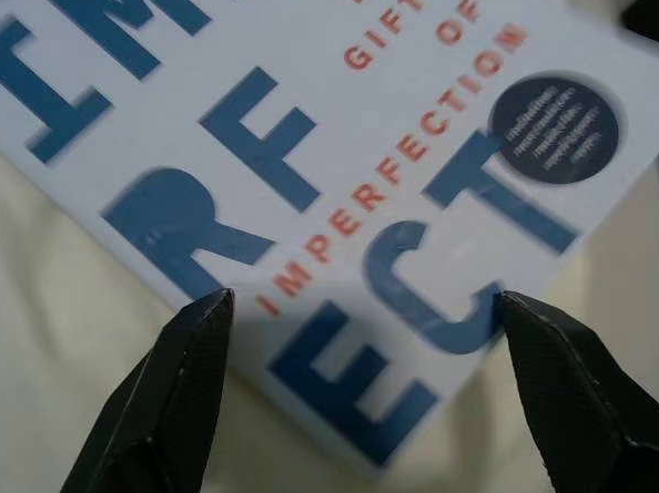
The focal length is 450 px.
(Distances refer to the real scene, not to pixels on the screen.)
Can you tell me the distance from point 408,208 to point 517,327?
4.0cm

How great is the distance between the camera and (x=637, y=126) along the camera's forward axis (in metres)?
0.125

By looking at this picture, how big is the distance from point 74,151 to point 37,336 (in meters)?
0.048

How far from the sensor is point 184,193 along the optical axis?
0.385 feet

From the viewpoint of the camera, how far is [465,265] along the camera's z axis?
11.7 centimetres

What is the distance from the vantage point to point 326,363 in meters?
0.109

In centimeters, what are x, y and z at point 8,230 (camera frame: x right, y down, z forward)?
(-7.9, -0.4, 11.1)

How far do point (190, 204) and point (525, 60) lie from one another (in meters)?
0.101

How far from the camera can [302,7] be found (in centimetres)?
13.0

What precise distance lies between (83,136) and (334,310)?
80 mm

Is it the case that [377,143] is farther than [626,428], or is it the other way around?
[377,143]

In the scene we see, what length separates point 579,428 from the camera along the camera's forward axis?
0.075 m

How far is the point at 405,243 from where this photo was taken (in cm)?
11.7

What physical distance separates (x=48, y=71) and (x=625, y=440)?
0.150 metres

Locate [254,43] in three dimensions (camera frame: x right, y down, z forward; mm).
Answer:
(-21, -57, 127)

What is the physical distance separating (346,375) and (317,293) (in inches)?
0.83

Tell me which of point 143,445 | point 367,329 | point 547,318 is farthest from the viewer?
point 367,329

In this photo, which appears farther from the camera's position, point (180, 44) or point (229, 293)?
point (180, 44)

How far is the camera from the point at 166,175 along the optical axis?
118mm

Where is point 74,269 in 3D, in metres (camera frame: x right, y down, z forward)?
(-0.064, 0.006, 0.113)

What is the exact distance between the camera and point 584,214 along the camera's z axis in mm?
121

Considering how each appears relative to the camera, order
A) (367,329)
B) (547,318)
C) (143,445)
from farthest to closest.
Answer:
(367,329)
(547,318)
(143,445)

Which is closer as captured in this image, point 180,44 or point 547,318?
point 547,318
